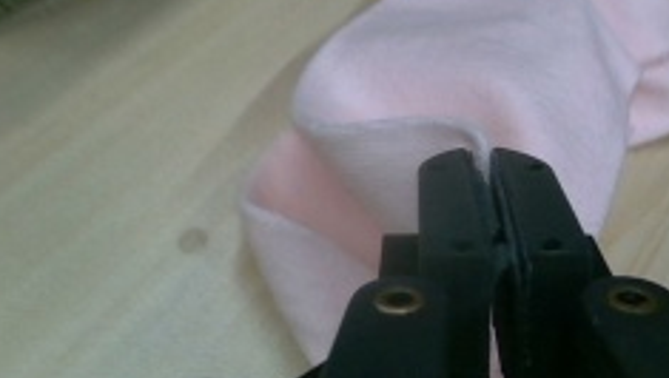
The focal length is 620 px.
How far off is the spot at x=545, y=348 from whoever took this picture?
Around 7.3 cm

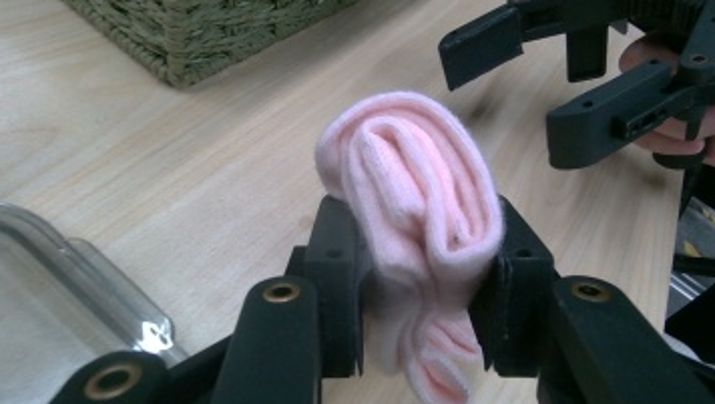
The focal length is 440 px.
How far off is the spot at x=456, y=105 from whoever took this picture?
Around 23.7 cm

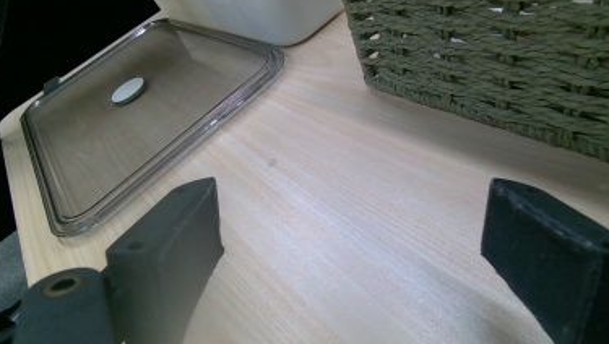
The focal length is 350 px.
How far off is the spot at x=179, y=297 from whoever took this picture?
Around 7.6 cm

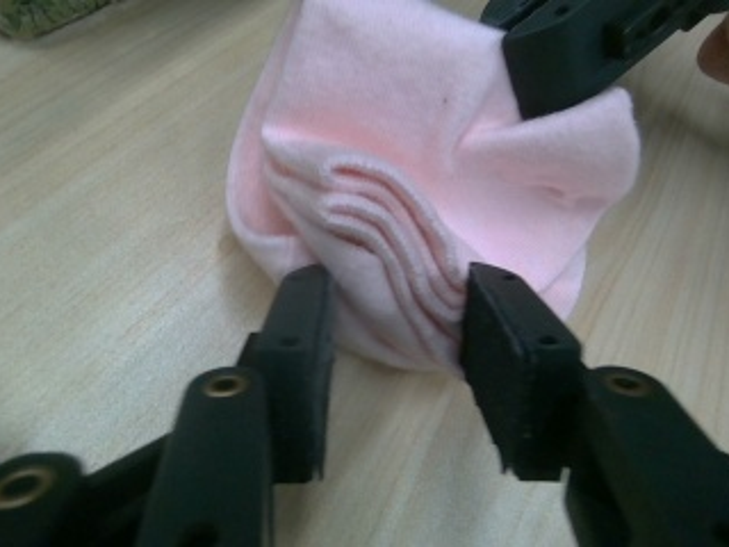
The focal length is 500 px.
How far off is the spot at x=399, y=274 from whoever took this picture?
Around 8.9 cm

